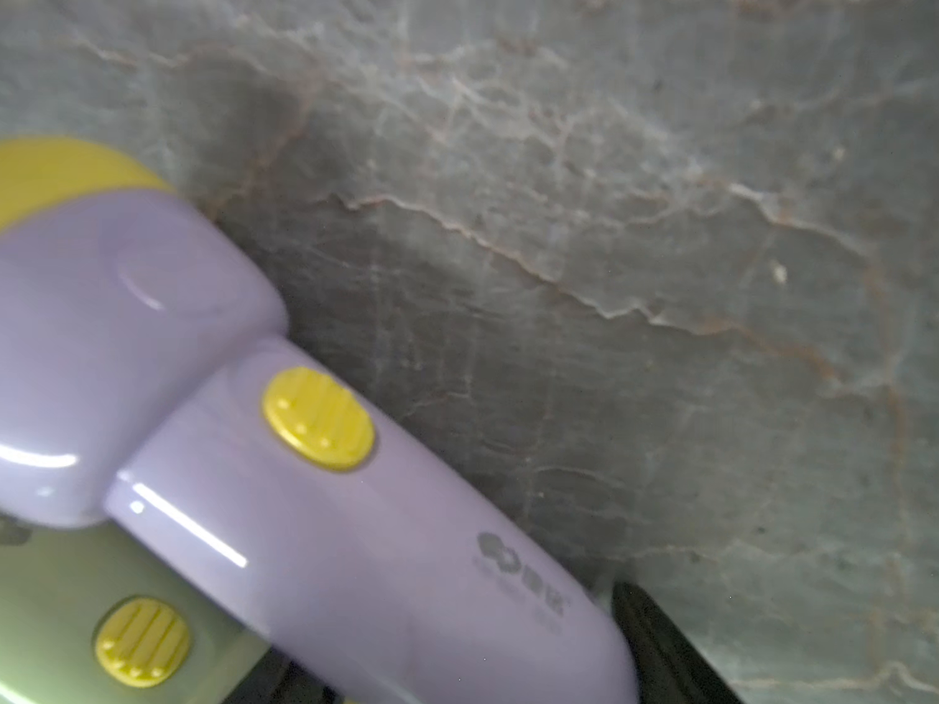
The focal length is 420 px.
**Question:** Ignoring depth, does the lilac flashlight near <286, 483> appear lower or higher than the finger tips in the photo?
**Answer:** higher

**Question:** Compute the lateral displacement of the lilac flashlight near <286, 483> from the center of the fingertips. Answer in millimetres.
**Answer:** 26 millimetres left

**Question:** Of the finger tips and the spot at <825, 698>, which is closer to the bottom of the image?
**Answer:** the spot at <825, 698>

